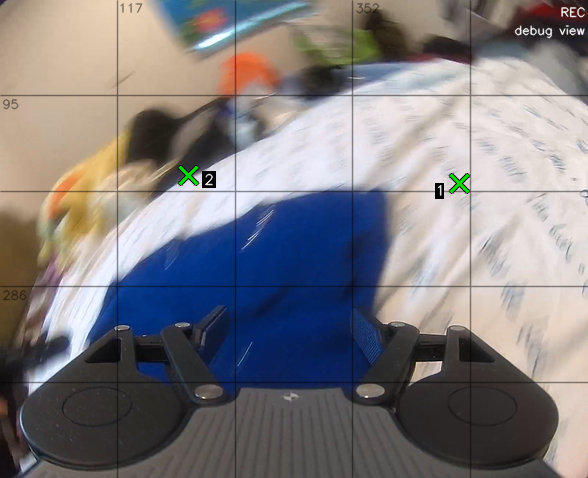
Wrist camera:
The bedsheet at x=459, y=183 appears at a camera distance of 22.6 centimetres.
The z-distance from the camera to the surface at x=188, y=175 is 67.9 centimetres.
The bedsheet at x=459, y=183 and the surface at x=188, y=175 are 64.4 centimetres apart.
